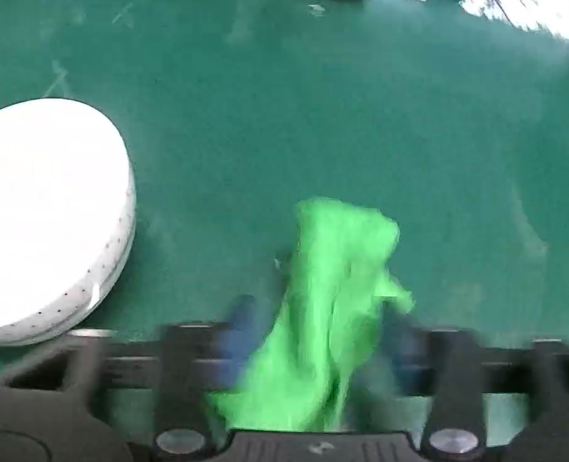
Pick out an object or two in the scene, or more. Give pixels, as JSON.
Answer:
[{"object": "bowl", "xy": [16, 210]}, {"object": "crumpled bright green cloth", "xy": [334, 272]}]

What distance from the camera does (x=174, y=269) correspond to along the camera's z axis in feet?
0.724

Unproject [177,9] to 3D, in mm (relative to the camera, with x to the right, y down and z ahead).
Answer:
(-89, -177, 340)

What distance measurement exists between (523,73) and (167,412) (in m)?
0.357

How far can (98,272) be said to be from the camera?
17.0cm

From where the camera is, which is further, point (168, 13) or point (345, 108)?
point (168, 13)

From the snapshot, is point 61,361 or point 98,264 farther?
point 98,264

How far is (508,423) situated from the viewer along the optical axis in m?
0.171

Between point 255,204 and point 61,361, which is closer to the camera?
point 61,361

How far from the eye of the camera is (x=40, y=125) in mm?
193

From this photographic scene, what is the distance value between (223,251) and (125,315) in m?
0.057

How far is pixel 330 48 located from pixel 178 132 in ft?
0.424

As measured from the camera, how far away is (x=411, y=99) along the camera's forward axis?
29.1cm

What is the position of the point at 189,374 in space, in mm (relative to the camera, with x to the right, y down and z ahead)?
(-17, 26, 80)

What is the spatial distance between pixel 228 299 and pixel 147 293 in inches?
1.53

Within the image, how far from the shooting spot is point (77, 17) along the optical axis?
338 mm

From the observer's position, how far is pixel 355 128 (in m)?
0.274

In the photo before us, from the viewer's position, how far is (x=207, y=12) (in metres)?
0.338
